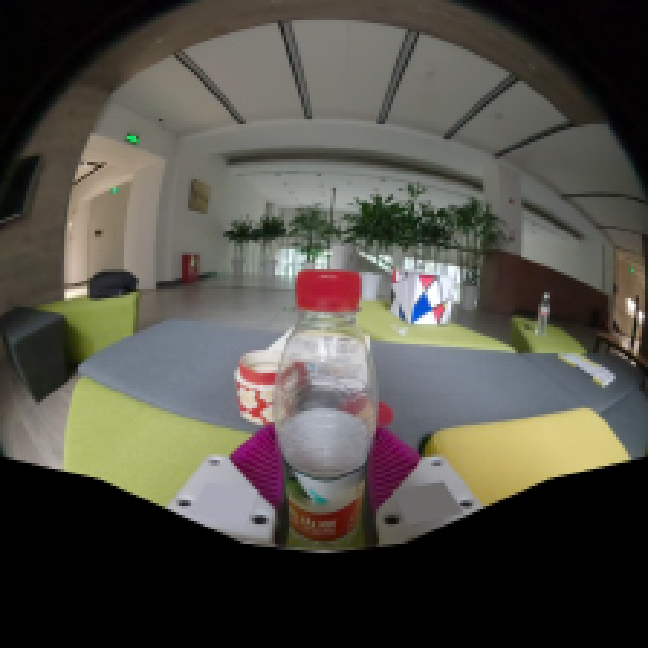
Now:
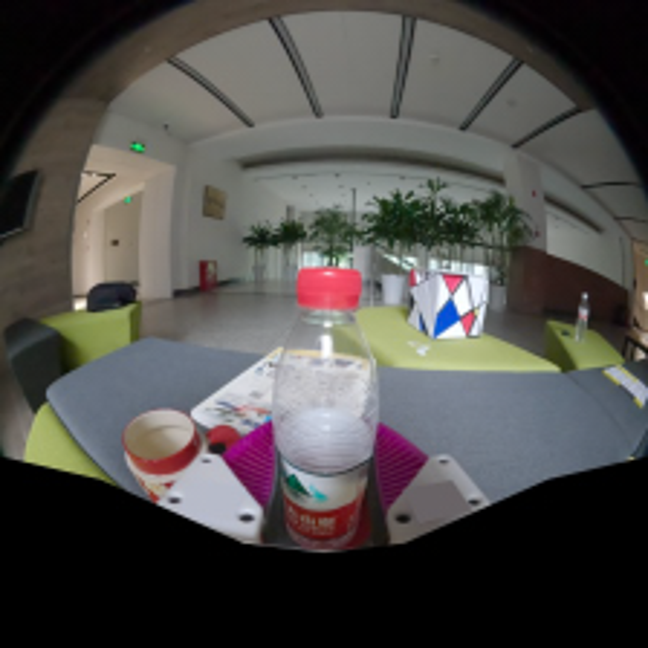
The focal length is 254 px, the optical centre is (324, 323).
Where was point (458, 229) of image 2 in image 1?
[434, 232]
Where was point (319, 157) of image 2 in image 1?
[304, 156]
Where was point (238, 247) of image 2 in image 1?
[219, 241]
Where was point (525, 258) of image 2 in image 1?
[498, 261]
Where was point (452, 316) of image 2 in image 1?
[425, 307]
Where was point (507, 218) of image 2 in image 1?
[482, 223]
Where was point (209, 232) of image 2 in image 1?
[193, 226]
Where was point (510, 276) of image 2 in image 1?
[482, 277]
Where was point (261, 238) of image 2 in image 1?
[242, 233]
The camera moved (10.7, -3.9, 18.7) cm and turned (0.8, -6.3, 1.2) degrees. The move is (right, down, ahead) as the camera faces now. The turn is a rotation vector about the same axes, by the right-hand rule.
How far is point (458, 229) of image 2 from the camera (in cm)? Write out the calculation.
Same point in image 1: (434, 232)
Lens distortion: too large to triangulate
Estimated depth: about 322.5 cm
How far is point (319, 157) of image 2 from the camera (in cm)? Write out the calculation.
Same point in image 1: (304, 156)
Lens distortion: too large to triangulate
Estimated depth: about 485.7 cm
